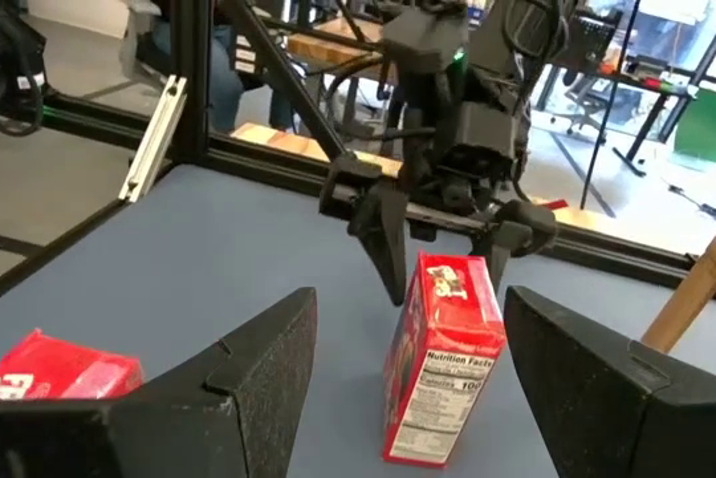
Input: tool tip to the box seen at (48, 369), in tool frame
Output: 0.124 metres left; 0.038 metres down; 0.024 metres forward.
